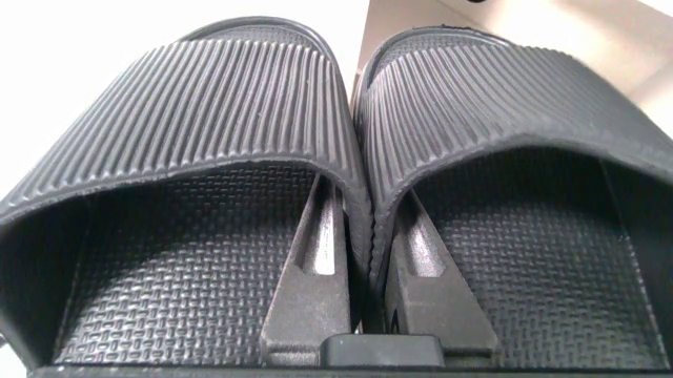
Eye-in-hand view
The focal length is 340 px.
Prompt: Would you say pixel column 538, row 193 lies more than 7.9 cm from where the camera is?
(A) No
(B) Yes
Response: B

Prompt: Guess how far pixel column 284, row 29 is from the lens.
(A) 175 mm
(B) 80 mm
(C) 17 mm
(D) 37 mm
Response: A

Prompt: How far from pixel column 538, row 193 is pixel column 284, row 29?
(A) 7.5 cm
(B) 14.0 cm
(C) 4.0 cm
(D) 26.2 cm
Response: B

